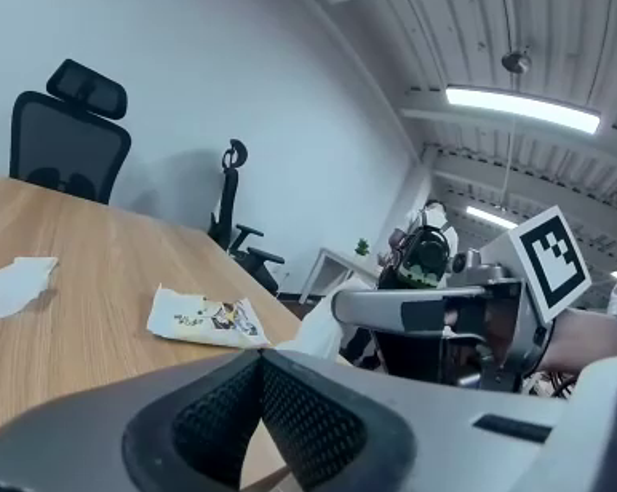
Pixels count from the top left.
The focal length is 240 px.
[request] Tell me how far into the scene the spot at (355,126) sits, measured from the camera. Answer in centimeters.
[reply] It's 252.3 cm away.
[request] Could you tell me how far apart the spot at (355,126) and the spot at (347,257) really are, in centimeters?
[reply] Around 148.2 cm.
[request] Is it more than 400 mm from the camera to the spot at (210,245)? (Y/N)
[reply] Y
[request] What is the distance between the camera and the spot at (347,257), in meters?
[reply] About 2.885 m.
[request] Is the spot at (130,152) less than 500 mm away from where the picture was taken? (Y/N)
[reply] N
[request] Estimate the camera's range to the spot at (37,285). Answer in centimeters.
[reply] Its depth is about 18.1 cm.
